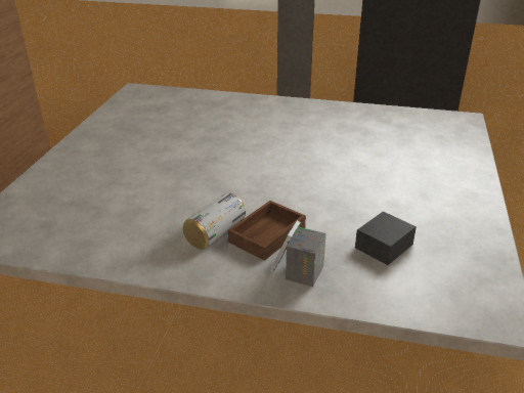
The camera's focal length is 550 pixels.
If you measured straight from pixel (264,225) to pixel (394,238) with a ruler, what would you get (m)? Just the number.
0.26
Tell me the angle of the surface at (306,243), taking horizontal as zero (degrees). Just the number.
0
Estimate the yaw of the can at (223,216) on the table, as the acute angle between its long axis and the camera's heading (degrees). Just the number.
37
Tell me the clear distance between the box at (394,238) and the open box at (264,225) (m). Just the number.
0.11
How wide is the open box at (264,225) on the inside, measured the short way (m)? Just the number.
0.08
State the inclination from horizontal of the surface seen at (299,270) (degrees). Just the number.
90
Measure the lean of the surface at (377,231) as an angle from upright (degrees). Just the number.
90
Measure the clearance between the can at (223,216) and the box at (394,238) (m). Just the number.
0.23
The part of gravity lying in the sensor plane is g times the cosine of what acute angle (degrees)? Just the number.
33
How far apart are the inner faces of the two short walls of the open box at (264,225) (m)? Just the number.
0.12
